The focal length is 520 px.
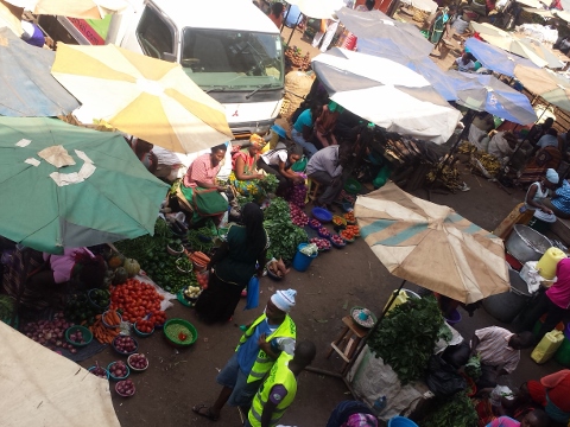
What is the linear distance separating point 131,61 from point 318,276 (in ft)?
13.3

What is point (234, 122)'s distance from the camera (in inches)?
340

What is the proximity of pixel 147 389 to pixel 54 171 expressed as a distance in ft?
7.90

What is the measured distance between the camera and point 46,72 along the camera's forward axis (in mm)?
5640

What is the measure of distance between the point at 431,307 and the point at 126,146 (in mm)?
3685

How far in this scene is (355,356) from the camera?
6.20 metres

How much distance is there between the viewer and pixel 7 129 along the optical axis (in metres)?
4.55

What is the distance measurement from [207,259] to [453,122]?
457 centimetres

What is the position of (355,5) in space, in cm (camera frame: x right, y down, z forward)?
(244, -722, 1796)

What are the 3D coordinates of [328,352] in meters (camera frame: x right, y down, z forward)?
(0.55, 1.78, 6.61)

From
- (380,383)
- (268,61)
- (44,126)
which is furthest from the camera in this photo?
(268,61)

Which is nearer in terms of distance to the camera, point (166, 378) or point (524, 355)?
point (166, 378)

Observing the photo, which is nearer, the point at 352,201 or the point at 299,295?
the point at 299,295

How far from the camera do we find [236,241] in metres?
5.59

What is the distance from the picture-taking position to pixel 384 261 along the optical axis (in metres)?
5.02

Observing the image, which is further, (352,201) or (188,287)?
(352,201)

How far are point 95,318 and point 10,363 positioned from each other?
301 centimetres

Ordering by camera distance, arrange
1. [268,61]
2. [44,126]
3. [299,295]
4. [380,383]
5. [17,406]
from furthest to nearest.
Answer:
[268,61], [299,295], [380,383], [44,126], [17,406]

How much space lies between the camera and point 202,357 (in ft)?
19.2

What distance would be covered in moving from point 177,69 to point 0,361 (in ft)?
15.2

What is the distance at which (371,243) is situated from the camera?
17.3 feet

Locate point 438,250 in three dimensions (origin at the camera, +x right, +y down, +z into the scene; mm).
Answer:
(1524, 371, 5148)

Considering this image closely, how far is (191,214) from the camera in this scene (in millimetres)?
7396
